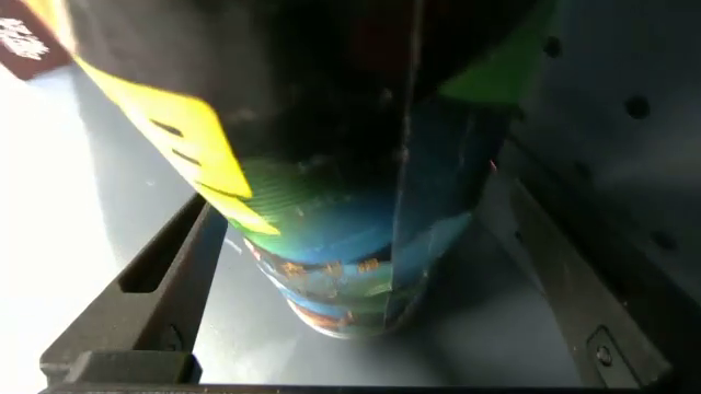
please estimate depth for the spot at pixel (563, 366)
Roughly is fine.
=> 0.15 meters
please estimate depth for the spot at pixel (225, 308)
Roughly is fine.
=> 0.17 meters
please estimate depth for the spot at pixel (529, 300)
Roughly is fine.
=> 0.16 meters
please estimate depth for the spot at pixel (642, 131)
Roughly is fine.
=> 0.09 meters
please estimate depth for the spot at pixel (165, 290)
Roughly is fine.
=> 0.08 meters
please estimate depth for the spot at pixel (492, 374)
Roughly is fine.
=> 0.15 meters
